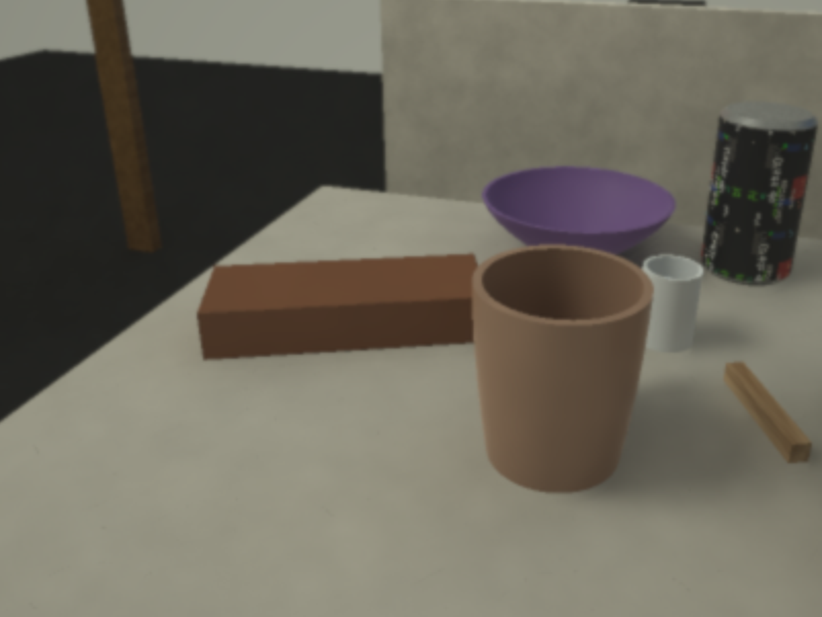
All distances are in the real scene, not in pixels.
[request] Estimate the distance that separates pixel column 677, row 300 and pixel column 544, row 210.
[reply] 0.208 m
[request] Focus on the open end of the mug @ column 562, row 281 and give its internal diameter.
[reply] 0.075 m
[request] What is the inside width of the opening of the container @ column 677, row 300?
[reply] 0.032 m
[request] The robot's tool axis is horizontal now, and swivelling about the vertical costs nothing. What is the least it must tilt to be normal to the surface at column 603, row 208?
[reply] 49 degrees
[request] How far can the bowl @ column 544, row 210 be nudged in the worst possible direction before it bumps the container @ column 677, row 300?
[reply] 0.052 m
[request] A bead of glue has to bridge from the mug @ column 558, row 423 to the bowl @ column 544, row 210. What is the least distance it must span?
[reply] 0.116 m
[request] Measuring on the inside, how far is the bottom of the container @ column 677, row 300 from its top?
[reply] 0.044 m
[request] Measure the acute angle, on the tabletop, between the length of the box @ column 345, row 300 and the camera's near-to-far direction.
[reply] 87 degrees
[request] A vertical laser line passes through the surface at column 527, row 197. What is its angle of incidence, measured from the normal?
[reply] 45 degrees
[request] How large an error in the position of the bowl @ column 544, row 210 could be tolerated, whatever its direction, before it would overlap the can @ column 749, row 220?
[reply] 0.023 m
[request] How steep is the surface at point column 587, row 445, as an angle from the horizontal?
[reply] 84 degrees
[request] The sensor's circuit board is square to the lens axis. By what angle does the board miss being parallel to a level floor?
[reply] 62 degrees
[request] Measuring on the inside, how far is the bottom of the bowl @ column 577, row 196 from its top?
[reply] 0.044 m
